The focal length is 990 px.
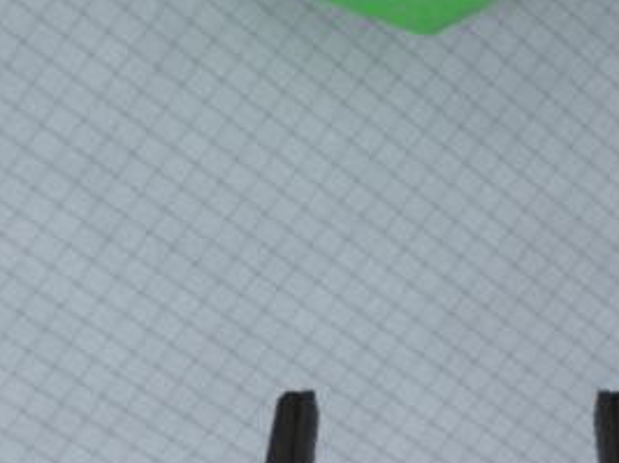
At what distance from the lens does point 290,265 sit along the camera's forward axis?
314 mm

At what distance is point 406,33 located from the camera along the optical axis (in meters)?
0.311

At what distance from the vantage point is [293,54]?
1.014 ft

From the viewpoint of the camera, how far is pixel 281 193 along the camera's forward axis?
31.2 centimetres

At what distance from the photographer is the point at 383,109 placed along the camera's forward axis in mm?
312

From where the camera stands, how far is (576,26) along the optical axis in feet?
1.035

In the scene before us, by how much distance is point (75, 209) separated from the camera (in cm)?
30.7
